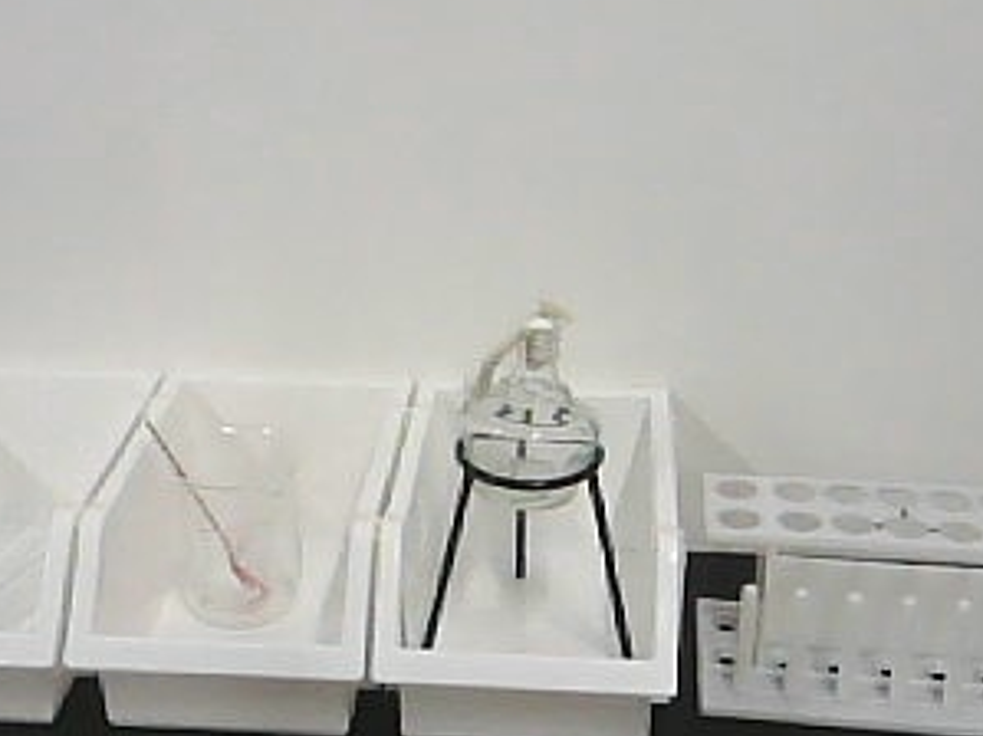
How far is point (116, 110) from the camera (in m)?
0.942
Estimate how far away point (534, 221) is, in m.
0.955
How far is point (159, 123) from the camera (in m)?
0.945
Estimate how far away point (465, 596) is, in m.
0.974
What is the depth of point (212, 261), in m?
0.983
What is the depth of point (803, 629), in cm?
90.0
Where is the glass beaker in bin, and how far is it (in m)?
(241, 484), 1.015 m
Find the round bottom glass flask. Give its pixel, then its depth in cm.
(530, 441), 90.4 cm
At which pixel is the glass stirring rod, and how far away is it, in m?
(244, 573), 0.966 m
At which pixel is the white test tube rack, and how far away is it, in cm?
(872, 602), 90.0 cm
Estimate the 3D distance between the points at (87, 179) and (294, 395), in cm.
17.9
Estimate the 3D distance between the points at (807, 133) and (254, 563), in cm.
40.8
